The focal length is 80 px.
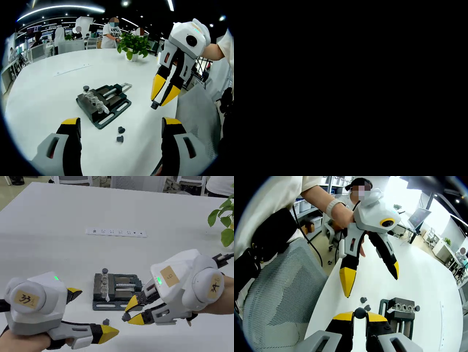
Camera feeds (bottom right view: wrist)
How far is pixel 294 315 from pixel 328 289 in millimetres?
139

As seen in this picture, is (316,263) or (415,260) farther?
(415,260)

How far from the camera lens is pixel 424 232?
2767mm

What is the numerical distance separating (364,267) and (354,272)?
0.182 meters

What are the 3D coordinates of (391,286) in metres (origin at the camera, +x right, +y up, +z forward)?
(0.143, -0.079, 0.268)

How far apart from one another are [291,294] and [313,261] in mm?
112

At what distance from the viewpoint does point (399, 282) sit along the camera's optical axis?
0.285m

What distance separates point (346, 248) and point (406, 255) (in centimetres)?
42.5

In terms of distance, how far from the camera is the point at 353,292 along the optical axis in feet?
0.804

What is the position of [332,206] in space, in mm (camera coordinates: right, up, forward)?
(-49, 144, 172)

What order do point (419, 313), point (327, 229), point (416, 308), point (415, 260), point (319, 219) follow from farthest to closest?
point (319, 219), point (327, 229), point (415, 260), point (419, 313), point (416, 308)

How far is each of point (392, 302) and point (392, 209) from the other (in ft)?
0.761

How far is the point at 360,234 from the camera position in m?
0.150

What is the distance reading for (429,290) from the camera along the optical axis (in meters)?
0.264

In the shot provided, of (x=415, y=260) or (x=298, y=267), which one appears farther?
(x=415, y=260)

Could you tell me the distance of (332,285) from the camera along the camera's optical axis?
25.4 cm

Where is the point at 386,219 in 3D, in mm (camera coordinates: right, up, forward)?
(57, 76, 118)

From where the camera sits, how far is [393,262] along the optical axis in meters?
0.183

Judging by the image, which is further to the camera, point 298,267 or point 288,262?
point 298,267

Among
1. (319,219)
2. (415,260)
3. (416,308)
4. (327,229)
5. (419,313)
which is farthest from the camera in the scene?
(319,219)

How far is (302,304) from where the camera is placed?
0.200m

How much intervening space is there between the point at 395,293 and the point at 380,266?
4.93 inches

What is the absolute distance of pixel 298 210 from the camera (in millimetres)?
936
